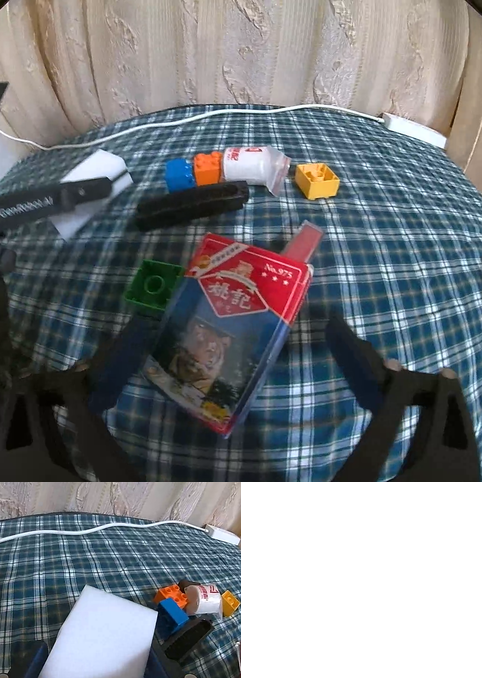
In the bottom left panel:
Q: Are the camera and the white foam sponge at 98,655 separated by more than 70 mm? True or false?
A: True.
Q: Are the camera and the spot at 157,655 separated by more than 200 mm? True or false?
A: False.
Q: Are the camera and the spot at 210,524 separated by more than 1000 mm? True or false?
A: False.
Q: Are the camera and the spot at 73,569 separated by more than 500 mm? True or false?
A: False.
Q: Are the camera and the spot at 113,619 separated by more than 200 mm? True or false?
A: False.
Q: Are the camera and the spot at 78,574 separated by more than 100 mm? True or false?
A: True.
